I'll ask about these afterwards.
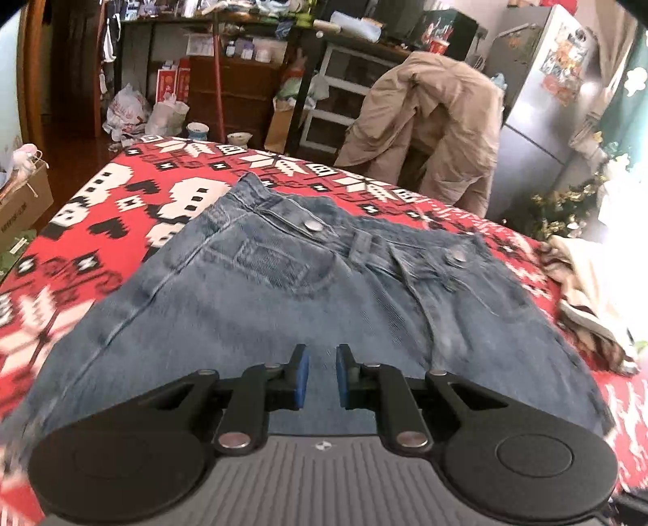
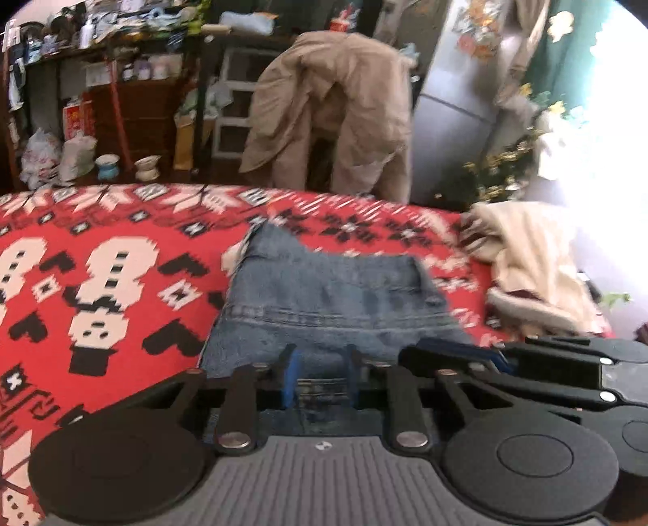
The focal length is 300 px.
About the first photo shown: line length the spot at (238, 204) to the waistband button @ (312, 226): 0.075 metres
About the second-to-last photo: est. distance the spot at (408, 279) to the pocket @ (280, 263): 0.113 metres
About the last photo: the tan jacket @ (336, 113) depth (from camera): 0.838 metres
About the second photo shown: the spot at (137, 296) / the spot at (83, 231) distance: 0.119 metres
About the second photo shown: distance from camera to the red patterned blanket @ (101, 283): 0.195 metres
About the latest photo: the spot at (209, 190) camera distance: 0.330 metres
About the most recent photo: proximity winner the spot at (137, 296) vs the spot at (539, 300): The spot at (137, 296)
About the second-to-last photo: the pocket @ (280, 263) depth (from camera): 0.240 metres
